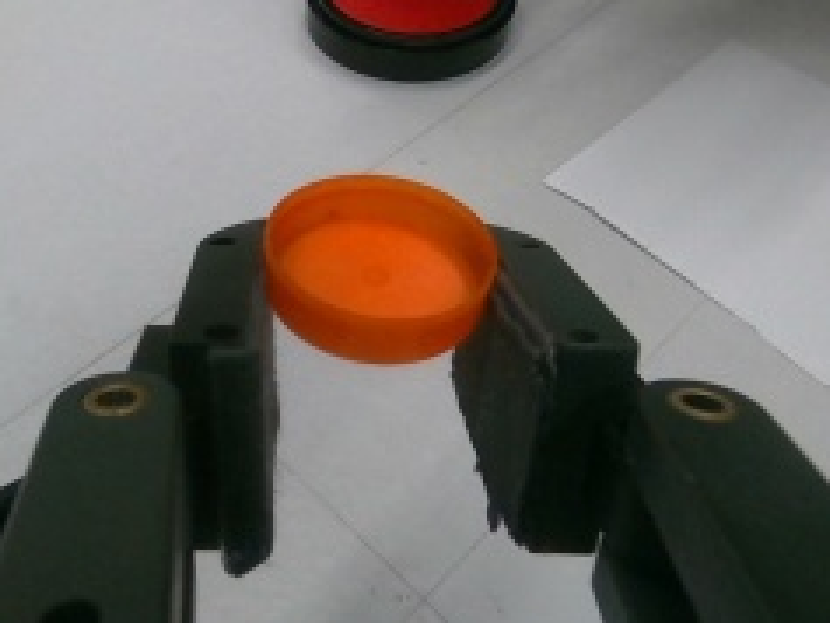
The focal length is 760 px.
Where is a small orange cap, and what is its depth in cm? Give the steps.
Position in the image: (379, 250)
Endpoints: (267, 269), (495, 269)
Size in the image = 495 - 267 = 228 px
Physical size ≈ 3.1 cm
Distance = focal length * physical size / size in the image = 760 * 3.1 / 228 = 10.3 cm
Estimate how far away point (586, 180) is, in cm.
21.7
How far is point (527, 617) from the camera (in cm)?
14.9
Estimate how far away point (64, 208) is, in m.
0.209
